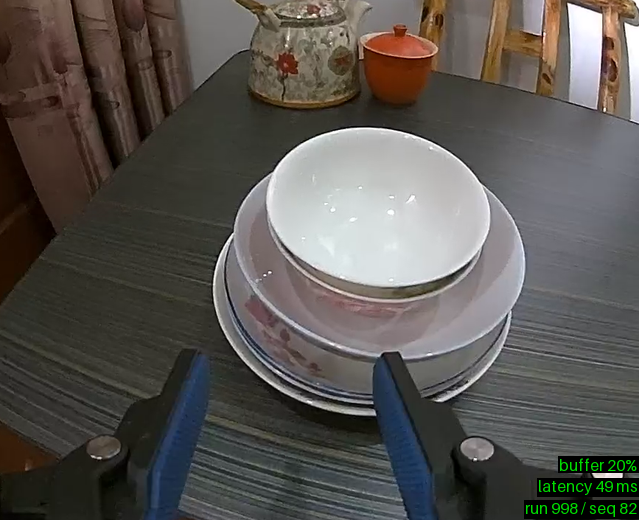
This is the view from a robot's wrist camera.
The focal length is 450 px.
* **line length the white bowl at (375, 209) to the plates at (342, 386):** 9.3 centimetres
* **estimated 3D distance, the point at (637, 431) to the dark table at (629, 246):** 18.9 centimetres
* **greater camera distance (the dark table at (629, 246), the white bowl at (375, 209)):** the dark table
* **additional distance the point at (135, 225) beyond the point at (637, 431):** 11.9 centimetres
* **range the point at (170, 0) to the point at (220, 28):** 12.5 centimetres
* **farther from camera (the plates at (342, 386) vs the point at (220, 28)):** the point at (220, 28)
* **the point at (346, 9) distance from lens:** 47.4 centimetres
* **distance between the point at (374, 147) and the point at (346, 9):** 32.0 centimetres
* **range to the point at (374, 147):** 25.1 centimetres
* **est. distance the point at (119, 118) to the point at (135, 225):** 55.0 centimetres
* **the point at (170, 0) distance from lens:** 78.4 centimetres
